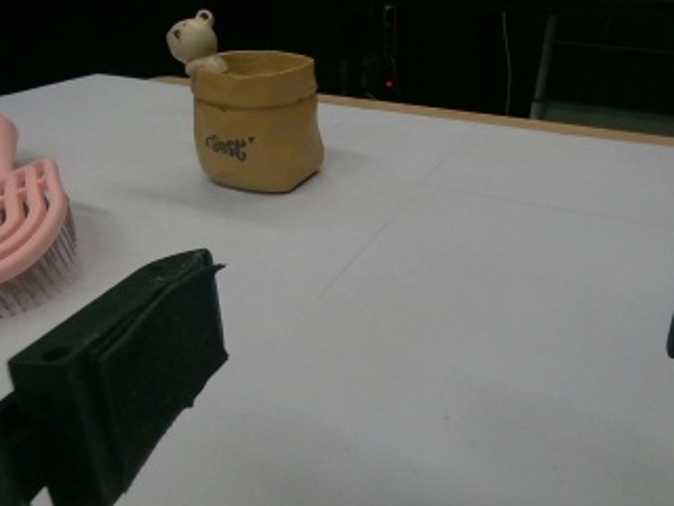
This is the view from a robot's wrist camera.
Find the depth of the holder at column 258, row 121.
10.9 in

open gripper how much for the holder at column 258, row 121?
3.0 in

